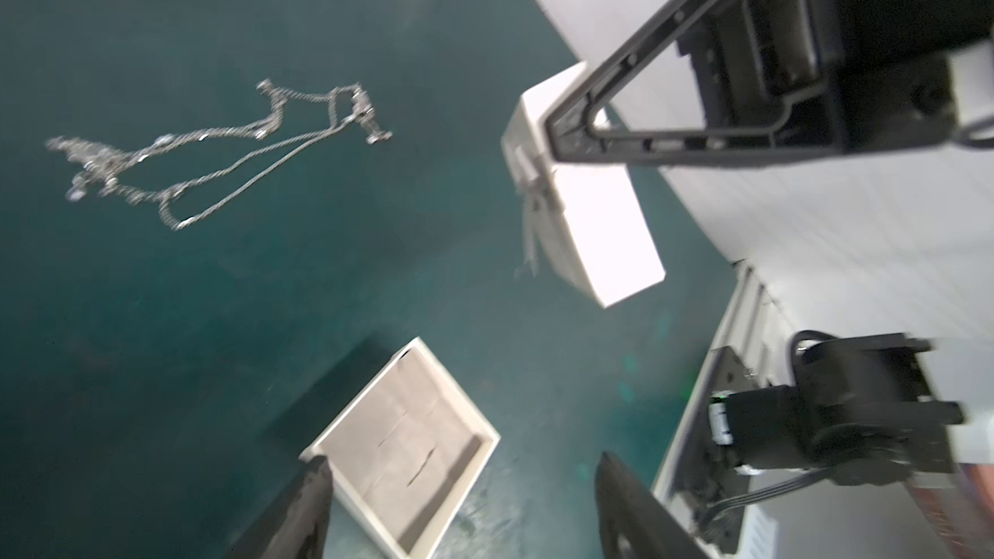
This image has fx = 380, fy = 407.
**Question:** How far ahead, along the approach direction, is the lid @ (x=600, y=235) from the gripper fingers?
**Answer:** That'd be 2.3 in.

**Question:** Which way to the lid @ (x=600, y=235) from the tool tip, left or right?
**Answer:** Right.

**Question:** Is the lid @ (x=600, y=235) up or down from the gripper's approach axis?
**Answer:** It's up.

